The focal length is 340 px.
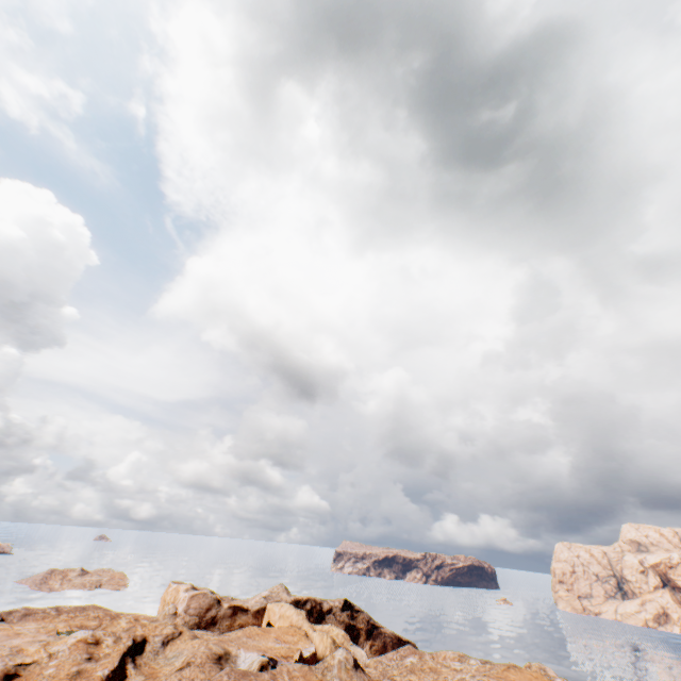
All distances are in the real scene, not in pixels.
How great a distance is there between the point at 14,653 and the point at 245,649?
66.3 ft

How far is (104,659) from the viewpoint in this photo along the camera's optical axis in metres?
31.8

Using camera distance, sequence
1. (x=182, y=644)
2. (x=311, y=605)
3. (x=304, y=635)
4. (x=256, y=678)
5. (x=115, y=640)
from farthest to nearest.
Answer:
(x=311, y=605) → (x=304, y=635) → (x=182, y=644) → (x=115, y=640) → (x=256, y=678)

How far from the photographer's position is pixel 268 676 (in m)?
29.2

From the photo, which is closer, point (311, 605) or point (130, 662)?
point (130, 662)

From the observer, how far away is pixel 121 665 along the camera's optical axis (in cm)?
3156

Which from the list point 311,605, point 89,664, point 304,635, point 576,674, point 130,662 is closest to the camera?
point 89,664

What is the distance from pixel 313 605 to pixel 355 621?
1056cm

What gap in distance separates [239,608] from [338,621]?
21.7 metres

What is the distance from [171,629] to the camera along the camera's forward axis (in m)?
40.2

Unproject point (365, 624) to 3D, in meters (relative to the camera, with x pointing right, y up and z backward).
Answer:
(5.30, -60.12, -72.19)

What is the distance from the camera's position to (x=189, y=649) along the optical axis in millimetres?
36250

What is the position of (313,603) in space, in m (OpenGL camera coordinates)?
(-5.52, -53.56, -69.25)

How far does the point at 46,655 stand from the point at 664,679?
119496 mm

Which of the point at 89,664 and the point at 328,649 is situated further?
the point at 328,649

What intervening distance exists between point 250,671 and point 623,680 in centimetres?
9297

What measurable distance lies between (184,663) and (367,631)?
54.5 metres

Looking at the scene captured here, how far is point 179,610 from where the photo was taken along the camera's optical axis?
57656mm

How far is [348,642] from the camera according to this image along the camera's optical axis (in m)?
56.3

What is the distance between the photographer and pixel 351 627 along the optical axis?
2749 inches

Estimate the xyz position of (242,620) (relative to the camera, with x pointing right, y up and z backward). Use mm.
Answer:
(-17271, -49200, -59750)

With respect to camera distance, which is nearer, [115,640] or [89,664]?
[89,664]

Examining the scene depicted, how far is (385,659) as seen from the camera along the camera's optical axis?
48.1 metres
